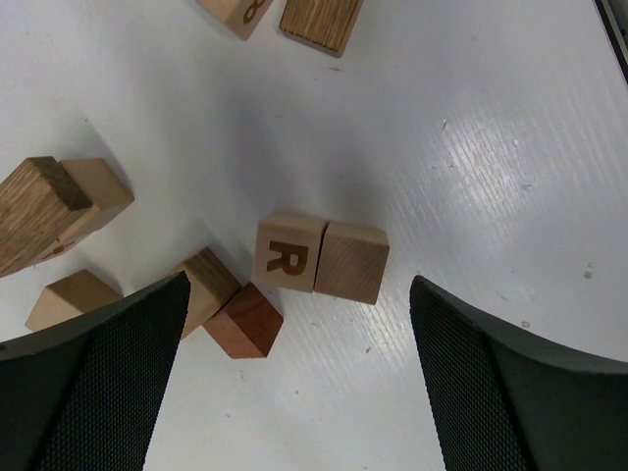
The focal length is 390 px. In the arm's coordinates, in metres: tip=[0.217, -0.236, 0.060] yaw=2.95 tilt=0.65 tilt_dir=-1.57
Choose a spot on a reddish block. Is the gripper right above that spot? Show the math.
Reddish block: at (245, 320)
Where the gripper would land: (309, 261)
Offset right in the image ≈ -0.030 m
Offset up in the image ≈ -0.029 m
Image right, in the arm's axes = (cos(yaw), sin(yaw)) = (cos(2.95), sin(2.95)) = (-0.982, 0.190)
Image up, in the arm's axes = (-sin(yaw), cos(yaw)) = (-0.190, -0.982)
Move = offset right × image right + offset up × image up = -0.030 × (-0.982, 0.190) + (-0.029) × (-0.190, -0.982) = (0.035, 0.023) m
New position = tip + move = (0.217, -0.236) + (0.035, 0.023) = (0.252, -0.213) m
Distance to move = √(0.035² + 0.023²) = 0.042 m
Lined up (within 0.02 m)? 0.042 ≥ 0.02, so no
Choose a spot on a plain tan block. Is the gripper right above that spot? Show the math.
Plain tan block: at (351, 261)
Where the gripper would land: (309, 261)
Offset right in the image ≈ 0.019 m
Offset up in the image ≈ 0.001 m
Image right, in the arm's axes = (cos(yaw), sin(yaw)) = (cos(2.95), sin(2.95)) = (-0.982, 0.190)
Image up, in the arm's axes = (-sin(yaw), cos(yaw)) = (-0.190, -0.982)
Move = offset right × image right + offset up × image up = 0.019 × (-0.982, 0.190) + 0.001 × (-0.190, -0.982) = (-0.019, 0.003) m
New position = tip + move = (0.217, -0.236) + (-0.019, 0.003) = (0.198, -0.233) m
Distance to move = √((-0.019)² + 0.003²) = 0.019 m
Lined up (within 0.02 m)? 0.019 < 0.02, so yes
